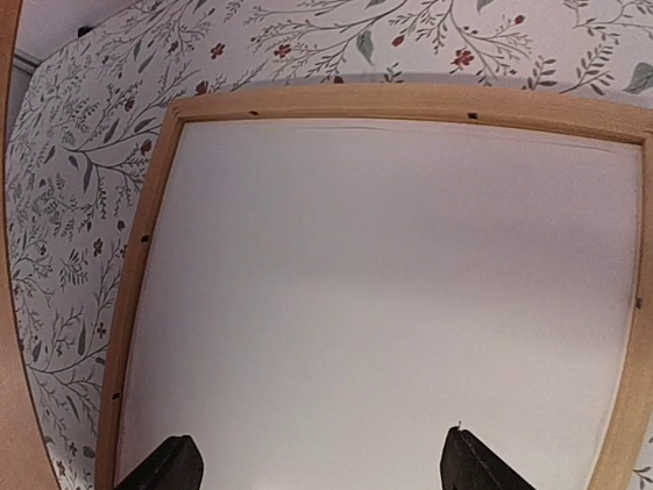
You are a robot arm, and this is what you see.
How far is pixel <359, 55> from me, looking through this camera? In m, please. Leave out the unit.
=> 0.254
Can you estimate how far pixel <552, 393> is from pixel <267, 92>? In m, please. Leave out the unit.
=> 0.240
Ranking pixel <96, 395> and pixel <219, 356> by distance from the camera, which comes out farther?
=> pixel <96, 395>
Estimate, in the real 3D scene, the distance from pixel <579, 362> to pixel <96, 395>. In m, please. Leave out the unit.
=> 0.369
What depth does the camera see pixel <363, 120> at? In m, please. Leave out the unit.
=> 0.222
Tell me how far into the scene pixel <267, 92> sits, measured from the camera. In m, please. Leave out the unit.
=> 0.247
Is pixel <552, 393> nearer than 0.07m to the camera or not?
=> No.
